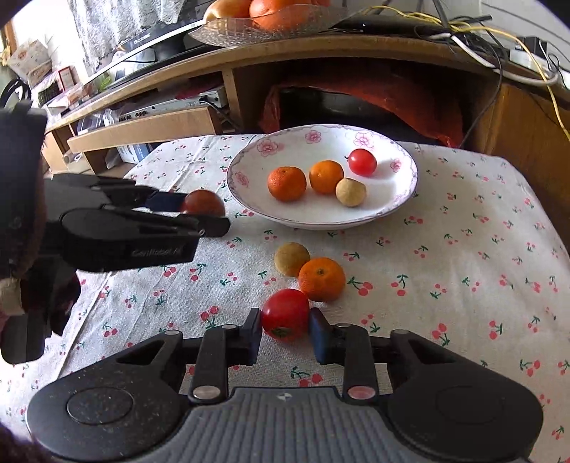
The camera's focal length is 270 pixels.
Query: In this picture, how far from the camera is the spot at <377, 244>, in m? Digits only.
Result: 0.205
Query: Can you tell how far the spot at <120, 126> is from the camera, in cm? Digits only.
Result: 44.6
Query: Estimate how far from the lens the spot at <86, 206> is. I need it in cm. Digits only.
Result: 12.9
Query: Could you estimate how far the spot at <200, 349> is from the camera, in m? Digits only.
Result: 0.077
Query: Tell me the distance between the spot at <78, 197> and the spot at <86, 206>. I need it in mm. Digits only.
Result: 16
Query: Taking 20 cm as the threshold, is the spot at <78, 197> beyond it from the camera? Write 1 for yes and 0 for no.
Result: 0
